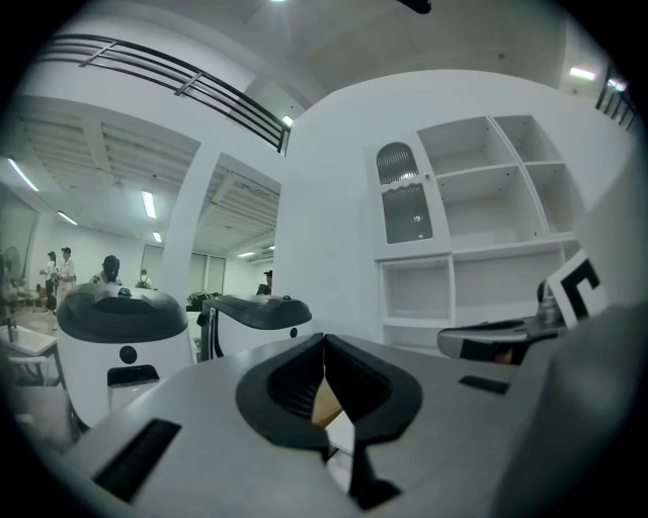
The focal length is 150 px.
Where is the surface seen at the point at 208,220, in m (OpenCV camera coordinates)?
(-2.700, -0.894, 3.026)

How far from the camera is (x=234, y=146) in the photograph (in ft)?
4.111

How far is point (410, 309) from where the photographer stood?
0.719 metres

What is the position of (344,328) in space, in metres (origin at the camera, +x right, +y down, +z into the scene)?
(0.139, 0.466, 0.956)

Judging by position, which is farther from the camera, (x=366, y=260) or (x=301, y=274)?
(x=301, y=274)

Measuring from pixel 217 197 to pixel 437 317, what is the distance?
287.2 cm

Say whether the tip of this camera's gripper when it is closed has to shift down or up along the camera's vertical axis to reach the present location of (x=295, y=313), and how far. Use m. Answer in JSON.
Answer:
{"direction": "down", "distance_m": 0.238}

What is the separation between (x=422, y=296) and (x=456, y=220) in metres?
0.436

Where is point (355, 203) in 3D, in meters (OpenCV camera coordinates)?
(0.229, -0.389, 1.044)

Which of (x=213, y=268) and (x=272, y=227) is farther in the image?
(x=213, y=268)

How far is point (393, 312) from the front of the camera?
743 millimetres

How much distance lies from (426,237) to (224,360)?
64.2 cm

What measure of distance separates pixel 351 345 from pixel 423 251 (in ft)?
1.830

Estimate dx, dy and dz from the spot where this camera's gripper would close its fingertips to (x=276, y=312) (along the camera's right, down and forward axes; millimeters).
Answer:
(-231, 205, 581)

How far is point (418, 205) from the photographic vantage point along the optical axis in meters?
0.543

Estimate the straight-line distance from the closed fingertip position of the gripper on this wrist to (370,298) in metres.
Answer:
0.844

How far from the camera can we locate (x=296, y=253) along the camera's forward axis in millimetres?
1375

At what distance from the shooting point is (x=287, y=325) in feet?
2.305

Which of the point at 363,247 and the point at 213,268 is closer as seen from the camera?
the point at 363,247

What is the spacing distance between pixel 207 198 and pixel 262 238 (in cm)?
206.9

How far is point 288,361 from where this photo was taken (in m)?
0.070

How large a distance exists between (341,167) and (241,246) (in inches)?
185.37

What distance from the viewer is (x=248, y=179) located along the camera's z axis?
161.4 centimetres

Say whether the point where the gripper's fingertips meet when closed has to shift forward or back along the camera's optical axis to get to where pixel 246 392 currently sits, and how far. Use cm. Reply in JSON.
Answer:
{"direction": "back", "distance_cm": 6.6}

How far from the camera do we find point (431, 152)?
2.228ft

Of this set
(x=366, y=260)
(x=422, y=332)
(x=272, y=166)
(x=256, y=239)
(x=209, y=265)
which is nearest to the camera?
(x=422, y=332)

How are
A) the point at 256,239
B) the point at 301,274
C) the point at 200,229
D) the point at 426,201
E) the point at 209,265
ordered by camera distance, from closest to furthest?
the point at 426,201 → the point at 301,274 → the point at 200,229 → the point at 256,239 → the point at 209,265
